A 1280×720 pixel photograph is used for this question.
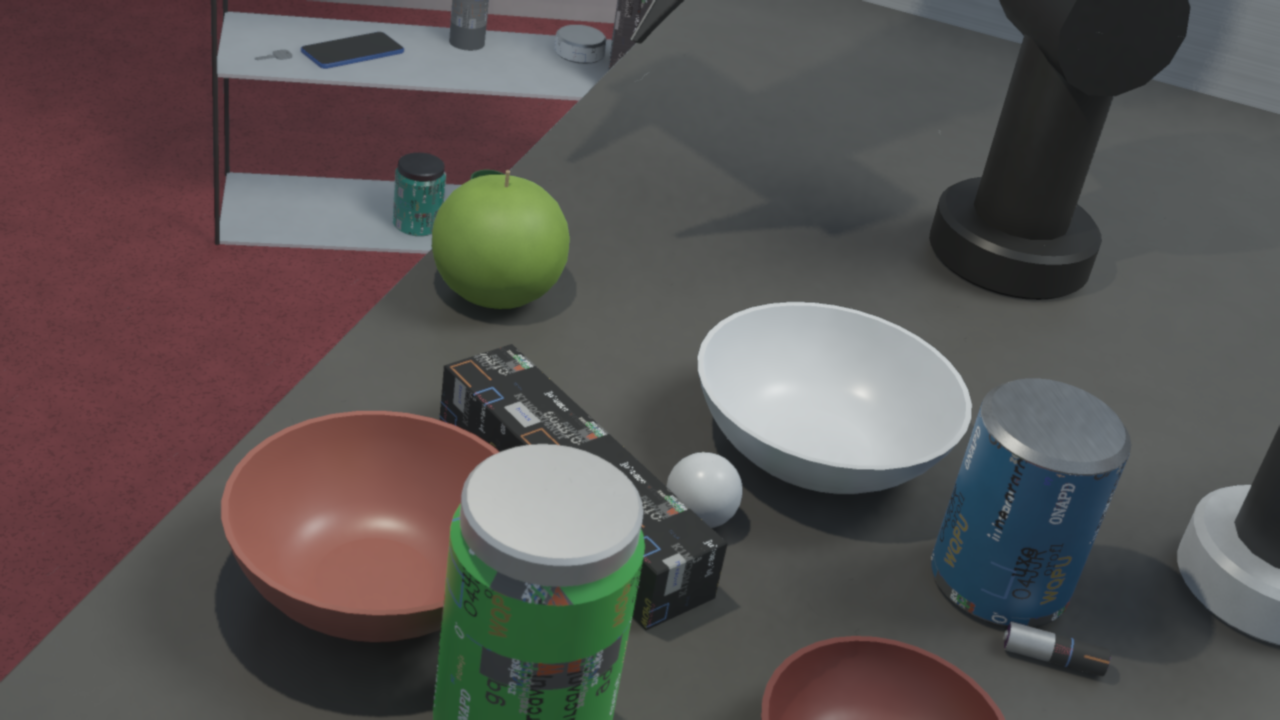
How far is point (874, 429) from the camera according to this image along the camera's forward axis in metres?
0.931

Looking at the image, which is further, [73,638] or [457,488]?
[457,488]

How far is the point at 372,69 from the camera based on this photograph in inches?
100.56

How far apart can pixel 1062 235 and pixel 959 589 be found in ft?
1.196

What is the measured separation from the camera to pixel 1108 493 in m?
0.773

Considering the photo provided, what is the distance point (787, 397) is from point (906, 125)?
1.358 feet

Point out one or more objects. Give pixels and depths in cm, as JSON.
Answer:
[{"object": "bowl", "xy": [831, 396], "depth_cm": 94.8}]

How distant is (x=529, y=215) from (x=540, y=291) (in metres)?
0.049

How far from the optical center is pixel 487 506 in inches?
24.77

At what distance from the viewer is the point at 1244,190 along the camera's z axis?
126.8 centimetres

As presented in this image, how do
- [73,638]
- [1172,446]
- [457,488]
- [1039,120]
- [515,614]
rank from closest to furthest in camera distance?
[515,614] < [73,638] < [457,488] < [1172,446] < [1039,120]

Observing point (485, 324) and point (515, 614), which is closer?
point (515, 614)

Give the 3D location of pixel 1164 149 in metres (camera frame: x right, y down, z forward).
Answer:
(0.429, -0.172, 1.309)

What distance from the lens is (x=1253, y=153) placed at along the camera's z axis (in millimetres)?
1327

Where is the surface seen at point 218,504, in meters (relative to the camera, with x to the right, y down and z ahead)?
(-0.213, 0.073, 0.809)

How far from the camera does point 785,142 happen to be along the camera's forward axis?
122.4 centimetres

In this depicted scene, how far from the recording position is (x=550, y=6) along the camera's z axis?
11.657 ft

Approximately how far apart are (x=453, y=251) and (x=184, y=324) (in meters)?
1.621
